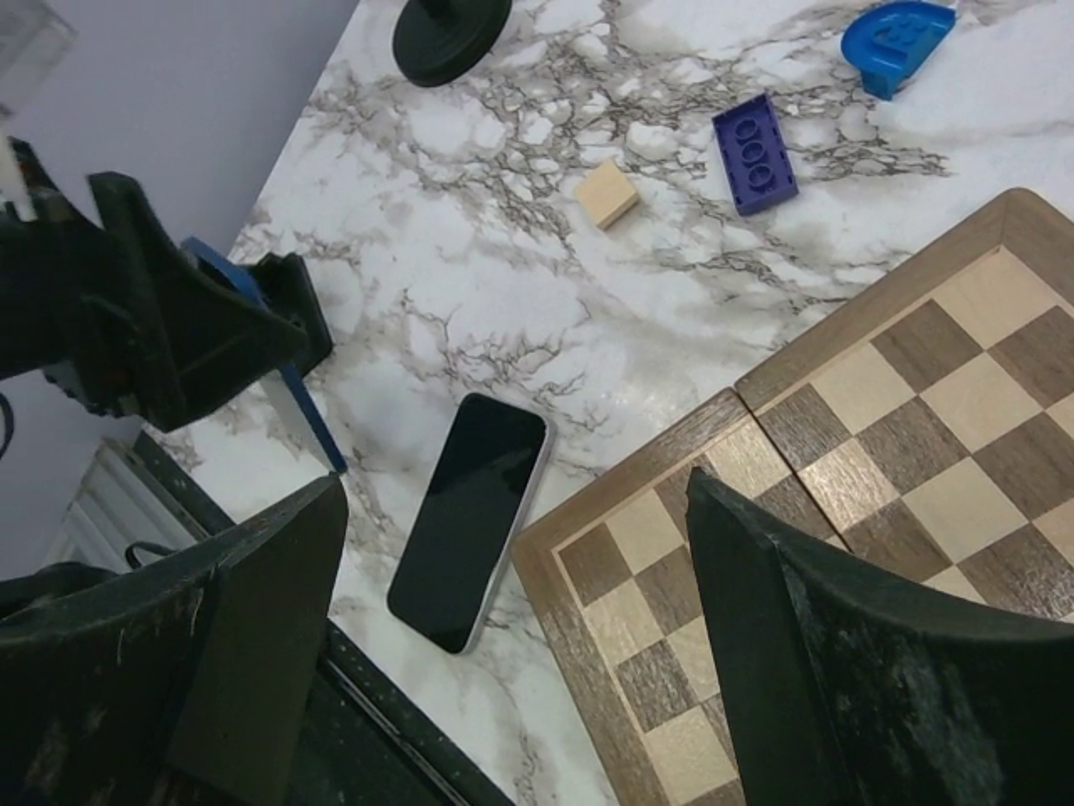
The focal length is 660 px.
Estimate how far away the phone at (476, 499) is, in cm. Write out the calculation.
Actual span ≈ 14.3 cm
Endpoints: (424, 635), (512, 407)
Span in the image = √((512 − 424)² + (635 − 407)²) = 244 px
Depth = focal length × actual span / span in the image = 660 × 14.3 / 244 = 38.7 cm
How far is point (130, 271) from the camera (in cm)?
23.9
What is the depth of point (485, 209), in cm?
46.2
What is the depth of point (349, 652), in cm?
42.5
